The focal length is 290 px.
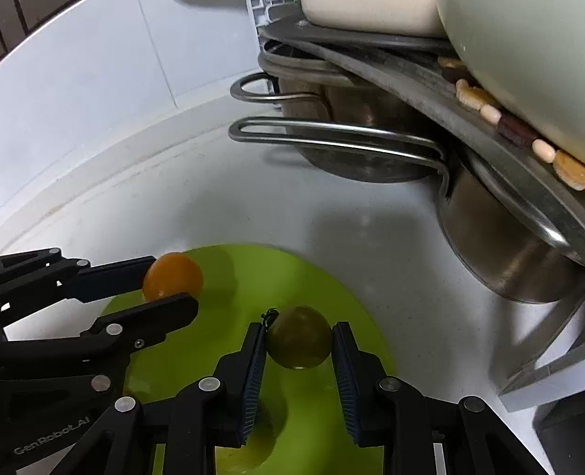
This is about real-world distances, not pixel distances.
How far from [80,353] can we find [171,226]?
0.629ft

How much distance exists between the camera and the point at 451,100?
0.323ft

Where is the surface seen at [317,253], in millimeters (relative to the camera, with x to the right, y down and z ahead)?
(19, 12, 214)

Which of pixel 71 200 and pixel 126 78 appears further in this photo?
pixel 71 200

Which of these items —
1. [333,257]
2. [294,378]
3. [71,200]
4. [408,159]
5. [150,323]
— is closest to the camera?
[150,323]

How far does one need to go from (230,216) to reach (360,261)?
0.396ft

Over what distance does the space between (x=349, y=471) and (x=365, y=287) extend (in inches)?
4.74

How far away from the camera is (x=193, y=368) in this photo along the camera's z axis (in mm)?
164

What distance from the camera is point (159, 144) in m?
0.337

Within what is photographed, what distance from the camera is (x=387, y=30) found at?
0.476ft

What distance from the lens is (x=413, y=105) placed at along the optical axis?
0.115 metres

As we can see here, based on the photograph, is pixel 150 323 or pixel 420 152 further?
pixel 420 152

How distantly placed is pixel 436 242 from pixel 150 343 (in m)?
0.205

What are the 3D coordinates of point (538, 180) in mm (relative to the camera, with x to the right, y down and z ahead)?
(83, -21, 69)

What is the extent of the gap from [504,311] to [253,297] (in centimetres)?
18.1

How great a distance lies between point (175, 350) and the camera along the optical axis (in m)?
0.173

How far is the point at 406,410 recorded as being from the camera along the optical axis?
6.0 cm

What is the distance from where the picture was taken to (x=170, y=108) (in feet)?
1.051

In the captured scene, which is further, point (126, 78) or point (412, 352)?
point (126, 78)

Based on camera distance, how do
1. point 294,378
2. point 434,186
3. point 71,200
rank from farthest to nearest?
point 71,200, point 434,186, point 294,378

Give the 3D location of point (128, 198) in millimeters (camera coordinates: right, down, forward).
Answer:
(-193, -48, 296)

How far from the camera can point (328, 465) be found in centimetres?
11.4

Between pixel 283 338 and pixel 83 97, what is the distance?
0.368 meters
